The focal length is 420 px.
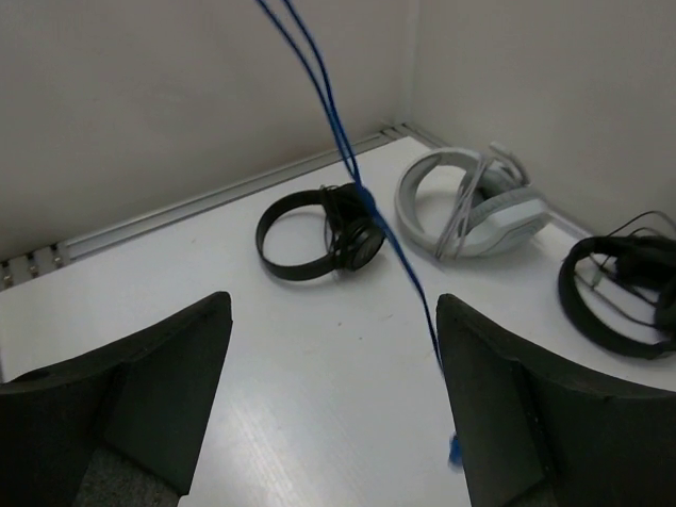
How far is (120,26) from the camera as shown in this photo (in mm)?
509

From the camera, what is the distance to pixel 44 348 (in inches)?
18.02

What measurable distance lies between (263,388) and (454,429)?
0.19 m

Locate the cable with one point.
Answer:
(366,199)

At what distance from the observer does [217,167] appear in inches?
27.29

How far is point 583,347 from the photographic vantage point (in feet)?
1.54

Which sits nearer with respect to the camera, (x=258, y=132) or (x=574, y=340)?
(x=574, y=340)

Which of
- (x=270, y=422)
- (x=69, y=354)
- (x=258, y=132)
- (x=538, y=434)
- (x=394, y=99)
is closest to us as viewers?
(x=538, y=434)

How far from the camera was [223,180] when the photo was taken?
0.71m

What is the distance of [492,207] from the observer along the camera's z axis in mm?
505

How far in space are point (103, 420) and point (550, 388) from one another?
0.08 metres

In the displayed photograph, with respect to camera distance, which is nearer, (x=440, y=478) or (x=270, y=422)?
(x=440, y=478)

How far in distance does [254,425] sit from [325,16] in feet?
1.97

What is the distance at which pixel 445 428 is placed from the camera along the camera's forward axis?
40.2 cm

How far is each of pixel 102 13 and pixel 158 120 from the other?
0.466 feet

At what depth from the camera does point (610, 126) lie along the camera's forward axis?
0.55 m

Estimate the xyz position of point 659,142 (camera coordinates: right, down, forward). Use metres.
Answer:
(0.405, -0.140, 0.509)

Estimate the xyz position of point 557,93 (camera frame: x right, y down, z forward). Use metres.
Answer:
(0.319, -0.233, 0.593)
